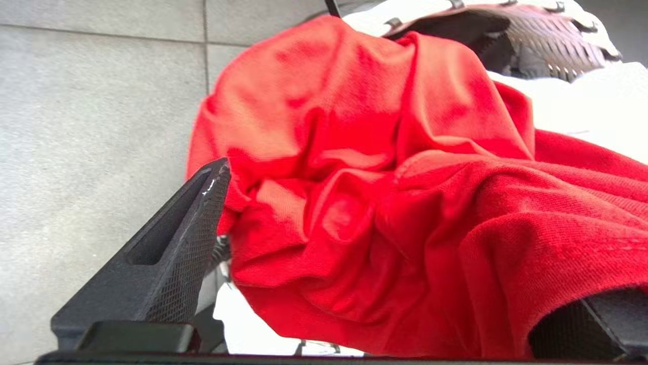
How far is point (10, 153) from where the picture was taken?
18.42 inches

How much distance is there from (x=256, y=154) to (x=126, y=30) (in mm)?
427

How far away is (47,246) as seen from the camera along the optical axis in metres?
0.54

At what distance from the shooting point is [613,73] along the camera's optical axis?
26.5 cm

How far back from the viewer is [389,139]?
0.576 ft

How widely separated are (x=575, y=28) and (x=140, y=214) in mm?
625

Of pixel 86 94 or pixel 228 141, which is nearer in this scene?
pixel 228 141

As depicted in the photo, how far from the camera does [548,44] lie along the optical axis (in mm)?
281

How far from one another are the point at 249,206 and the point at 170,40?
0.42 metres

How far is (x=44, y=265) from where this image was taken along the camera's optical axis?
55.7 cm

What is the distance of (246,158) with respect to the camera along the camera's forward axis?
14.9cm

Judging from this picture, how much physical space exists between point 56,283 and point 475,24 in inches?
29.28

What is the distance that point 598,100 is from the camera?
10.34 inches

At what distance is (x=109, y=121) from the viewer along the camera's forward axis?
1.601ft

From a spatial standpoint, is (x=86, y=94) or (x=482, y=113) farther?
(x=86, y=94)

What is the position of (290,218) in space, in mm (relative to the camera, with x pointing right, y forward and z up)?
(-16, 145, -14)

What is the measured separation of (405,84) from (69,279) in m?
0.68

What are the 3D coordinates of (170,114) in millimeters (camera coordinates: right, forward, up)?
(-242, 509, 112)

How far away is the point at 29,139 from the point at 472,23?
0.58 metres

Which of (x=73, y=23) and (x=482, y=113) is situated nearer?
(x=482, y=113)

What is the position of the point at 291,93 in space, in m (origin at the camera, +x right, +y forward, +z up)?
(-0.017, 0.164, 0.046)
